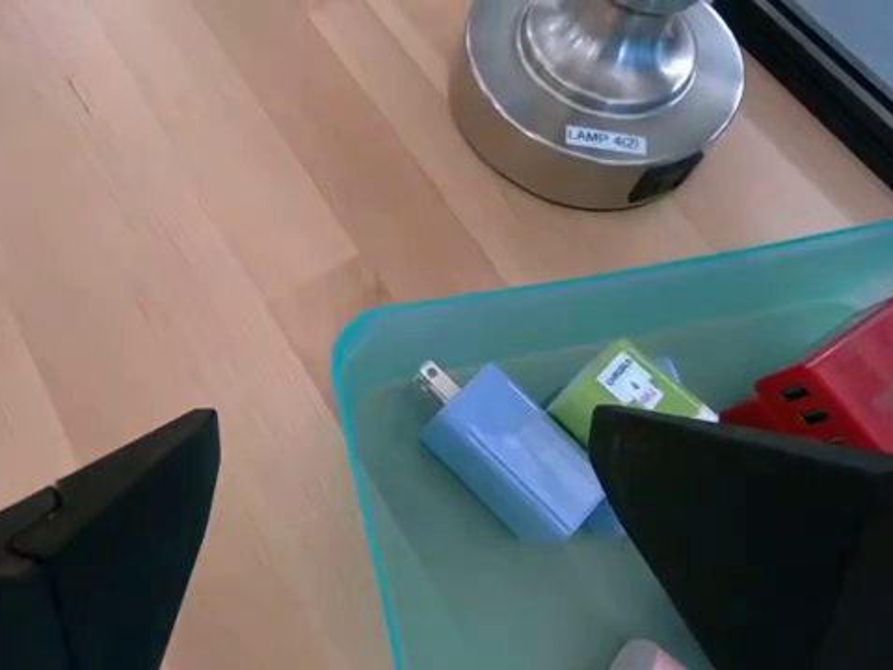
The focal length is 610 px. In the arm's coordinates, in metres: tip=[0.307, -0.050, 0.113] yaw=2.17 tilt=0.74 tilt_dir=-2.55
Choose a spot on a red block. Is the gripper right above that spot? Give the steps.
Red block: pixel (862, 382)
Where the gripper would land: (380, 509)
Gap right in the picture ~ 0.155 m
Gap up in the picture ~ 0.036 m
Picture right, in the arm's axes = (cos(yaw), sin(yaw)) = (cos(2.17), sin(2.17)) = (-0.564, 0.826)
Picture up, in the arm's axes = (-sin(yaw), cos(yaw)) = (-0.826, -0.564)
Move = gap right * picture right + gap up * picture up = 0.155 * (-0.564, 0.826) + 0.036 * (-0.826, -0.564) = (-0.117, 0.108) m
Target = tip + move = (0.307, -0.050) + (-0.117, 0.108) = (0.190, 0.058) m
Distance to move = sqrt((-0.117)**2 + 0.108**2) = 0.159 m
Lined up (within 0.02 m)? 0.159 >= 0.02, so no
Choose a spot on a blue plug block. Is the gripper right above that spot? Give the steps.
Blue plug block: pixel (518, 449)
Where the gripper would land: (380, 509)
Gap right in the picture ~ 0.041 m
Gap up in the picture ~ 0.014 m
Picture right, in the arm's axes = (cos(yaw), sin(yaw)) = (cos(2.17), sin(2.17)) = (-0.564, 0.826)
Picture up, in the arm's axes = (-sin(yaw), cos(yaw)) = (-0.826, -0.564)
Move = gap right * picture right + gap up * picture up = 0.041 * (-0.564, 0.826) + 0.014 * (-0.826, -0.564) = (-0.035, 0.026) m
Target = tip + move = (0.307, -0.050) + (-0.035, 0.026) = (0.272, -0.024) m
Distance to move = sqrt((-0.035)**2 + 0.026**2) = 0.044 m
Lined up (within 0.02 m)? 0.044 >= 0.02, so no
